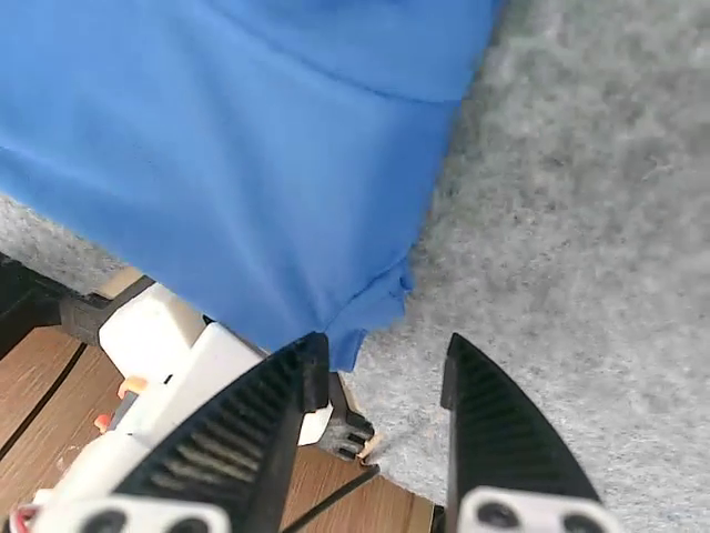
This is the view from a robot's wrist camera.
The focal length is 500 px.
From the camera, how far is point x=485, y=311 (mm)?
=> approx. 169 mm
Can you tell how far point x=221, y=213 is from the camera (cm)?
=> approx. 16.9 cm
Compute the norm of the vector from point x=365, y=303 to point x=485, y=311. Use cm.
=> approx. 4.1 cm
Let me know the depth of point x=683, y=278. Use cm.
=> approx. 14.0 cm
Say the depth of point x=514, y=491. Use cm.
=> approx. 8.1 cm
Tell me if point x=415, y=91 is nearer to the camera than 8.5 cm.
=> no
